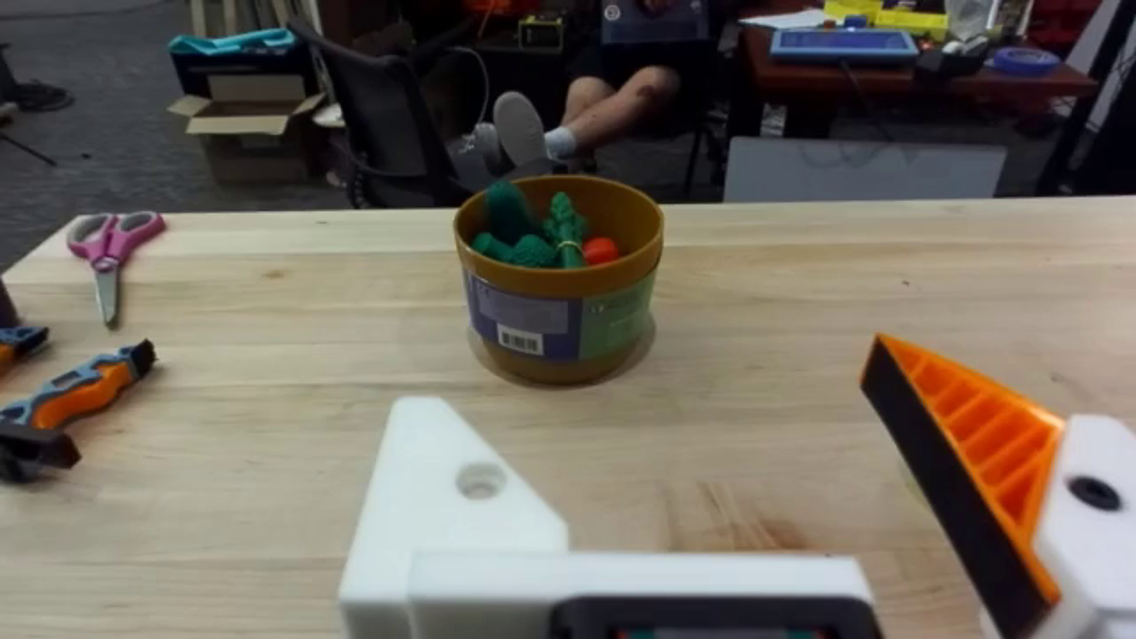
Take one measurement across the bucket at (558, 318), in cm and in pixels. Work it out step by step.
Actual size ≈ 12.1 cm
Edges: (464, 279), (654, 279)
Apparent size = 654 - 464 = 190 px
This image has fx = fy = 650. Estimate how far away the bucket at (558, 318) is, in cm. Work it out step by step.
Depth = focal length · actual size / apparent size = 650 · 12.1 / 190 = 41.4 cm
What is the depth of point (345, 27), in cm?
258.3
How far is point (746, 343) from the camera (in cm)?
47.8
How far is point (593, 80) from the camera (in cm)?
207.7
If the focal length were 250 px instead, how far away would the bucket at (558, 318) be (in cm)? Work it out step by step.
Depth = focal length · actual size / apparent size = 250 · 12.1 / 190 = 15.9 cm
